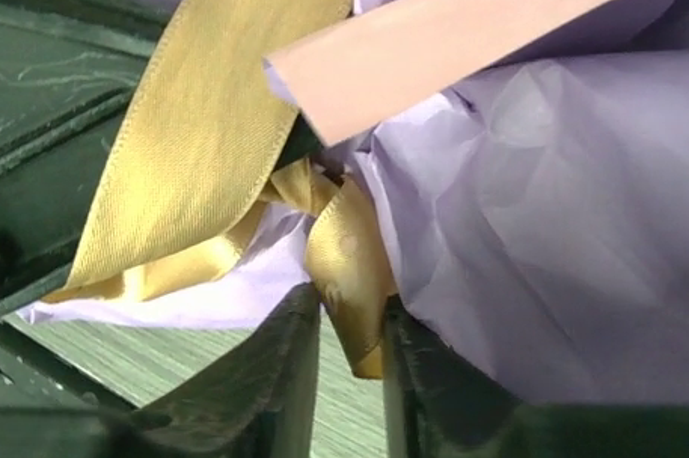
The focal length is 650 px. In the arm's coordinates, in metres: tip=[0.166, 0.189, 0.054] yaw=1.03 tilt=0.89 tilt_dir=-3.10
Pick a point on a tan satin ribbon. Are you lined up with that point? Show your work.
Tan satin ribbon: pixel (186, 189)
Where the gripper would land if lowered straight down: (347, 306)
Gap right in the image ~ -0.007 m
Gap up in the image ~ 0.029 m
Image right, in the arm's axes = (cos(yaw), sin(yaw)) = (cos(1.03), sin(1.03)) = (0.515, 0.857)
Image up, in the arm's axes = (-sin(yaw), cos(yaw)) = (-0.857, 0.515)
Move = gap right * image right + gap up * image up = -0.007 * (0.515, 0.857) + 0.029 * (-0.857, 0.515) = (-0.028, 0.009) m
Target = tip + move = (0.166, 0.189) + (-0.028, 0.009) = (0.138, 0.198) m
Length of the move = sqrt((-0.028)**2 + 0.009**2) = 0.029 m
Lined up (within 0.02 m)? 0.029 >= 0.02, so no
